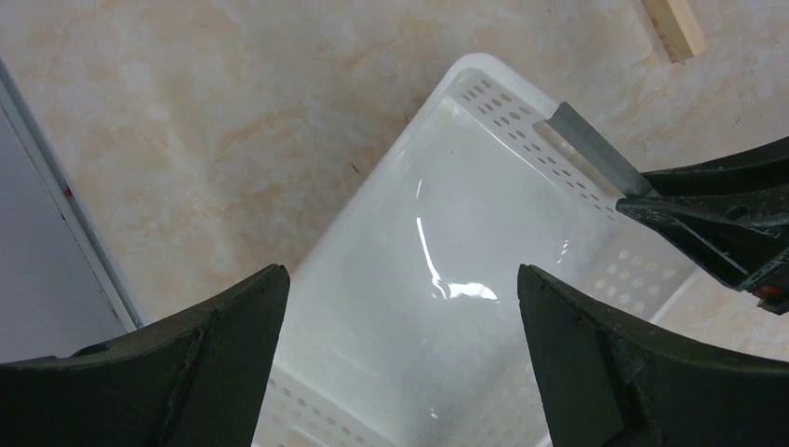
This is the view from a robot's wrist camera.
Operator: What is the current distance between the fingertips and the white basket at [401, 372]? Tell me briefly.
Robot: 9.1 inches away.
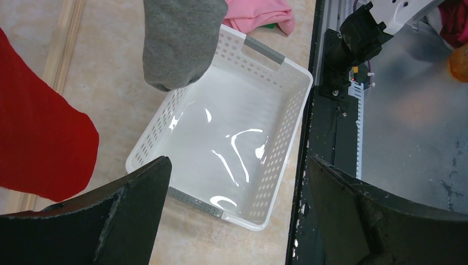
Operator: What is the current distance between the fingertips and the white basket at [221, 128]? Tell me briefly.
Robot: 11.9 inches away.
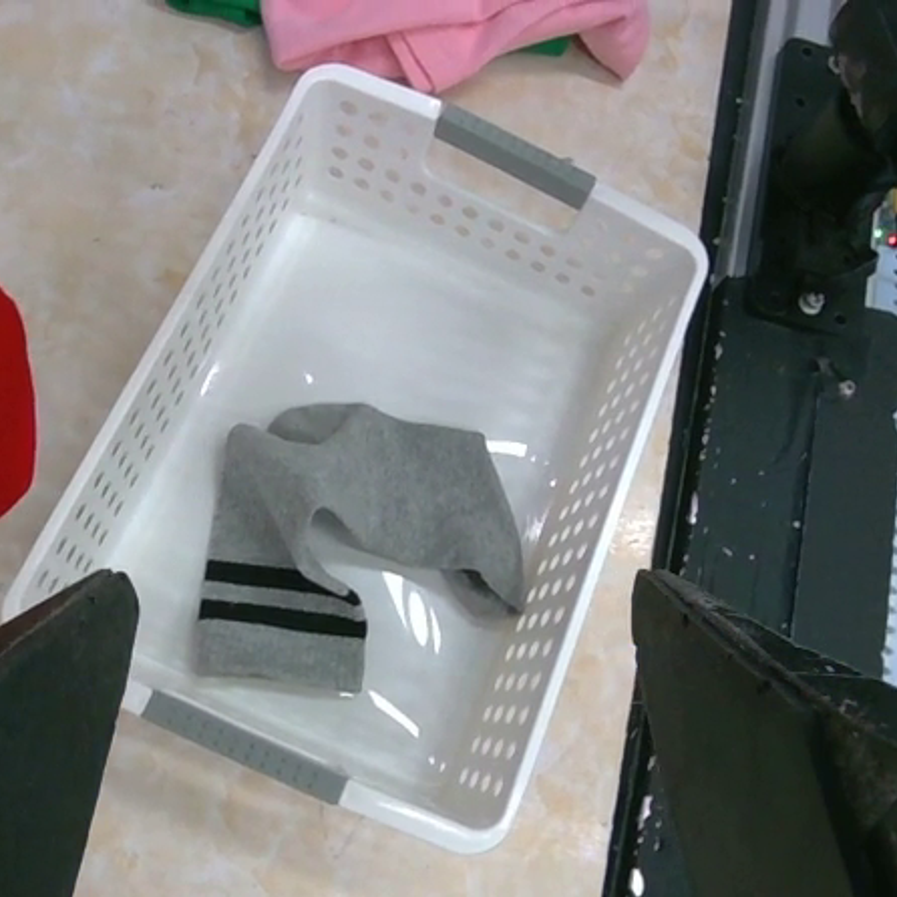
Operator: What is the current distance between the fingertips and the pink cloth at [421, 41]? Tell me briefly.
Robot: 16.9 inches away.
